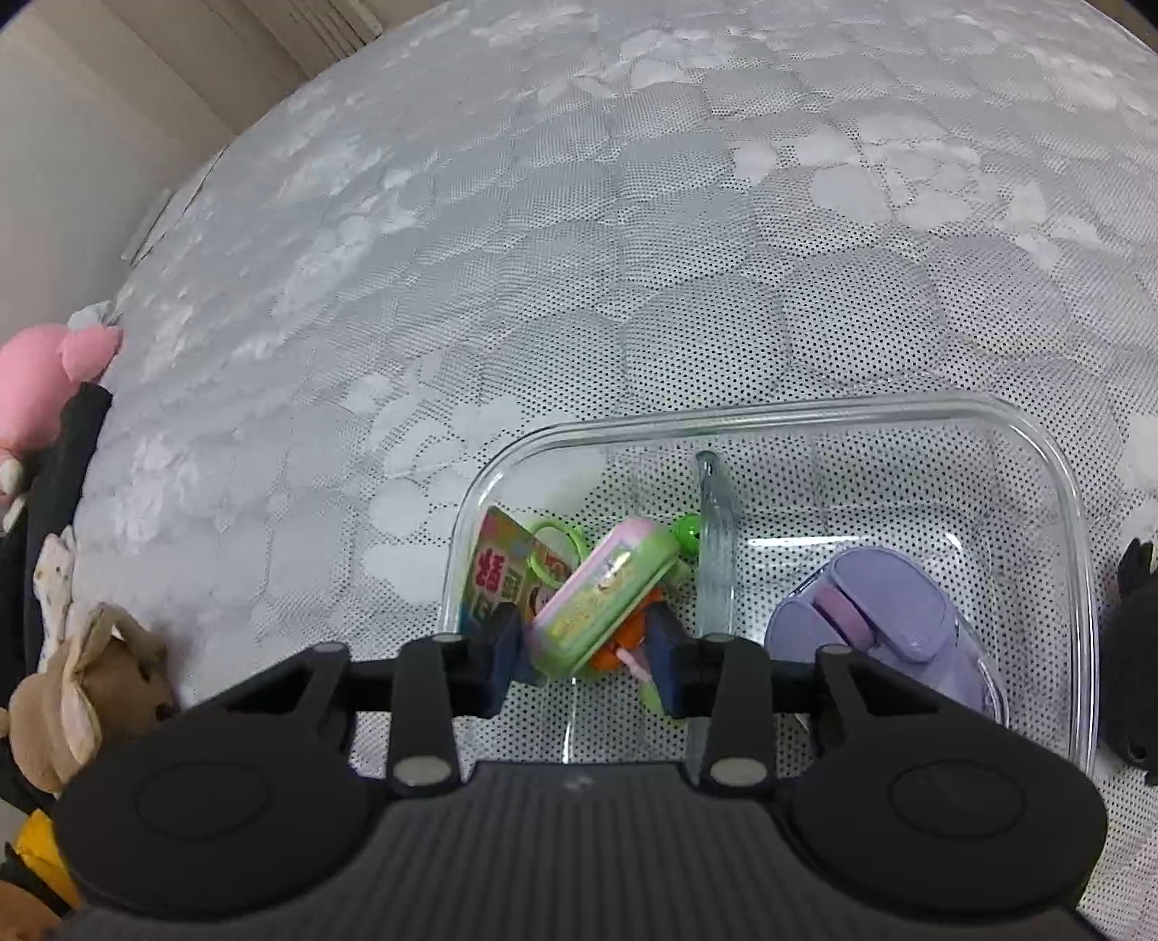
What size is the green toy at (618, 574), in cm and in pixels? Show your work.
True span ≈ 5.1 cm
Edges: (535, 667), (664, 524)
Span in pixels = sqrt((664 - 535)^2 + (667 - 524)^2) = 193 px
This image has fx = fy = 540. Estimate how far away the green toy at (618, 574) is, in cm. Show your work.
Distance = focal length * true span / span in pixels = 540 * 5.1 / 193 = 14.3 cm
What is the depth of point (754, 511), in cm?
18.9
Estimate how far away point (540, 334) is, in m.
0.257
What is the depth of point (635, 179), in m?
0.276
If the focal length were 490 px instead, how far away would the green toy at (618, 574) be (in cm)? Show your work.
Distance = focal length * true span / span in pixels = 490 * 5.1 / 193 = 12.9 cm
